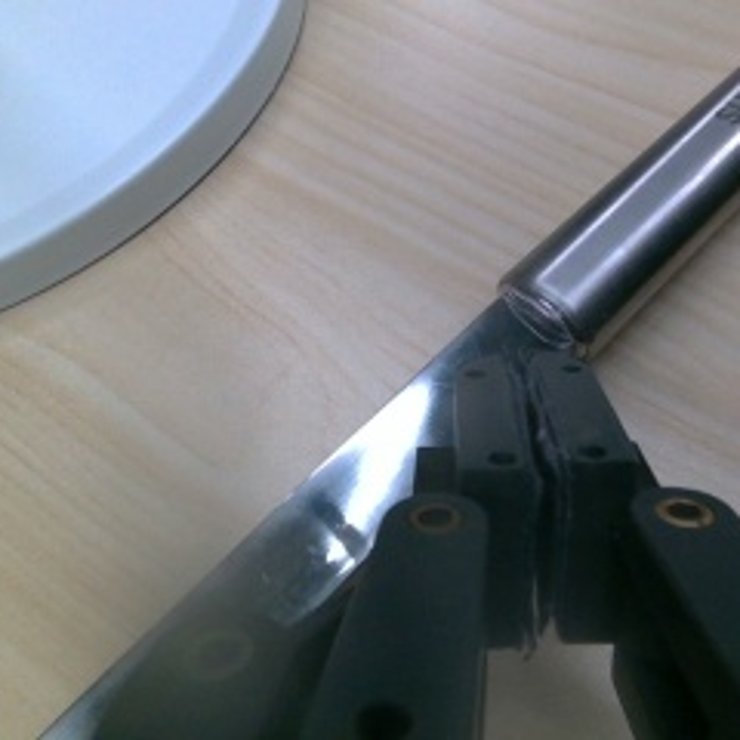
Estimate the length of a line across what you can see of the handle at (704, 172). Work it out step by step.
Real size ≈ 2.1 cm
Edges: (666, 134), (738, 206)
Apparent size = √((738 − 666)² + (206 − 134)²) = 102 px
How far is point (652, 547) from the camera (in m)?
0.064
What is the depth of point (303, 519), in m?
0.096
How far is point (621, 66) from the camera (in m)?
0.166
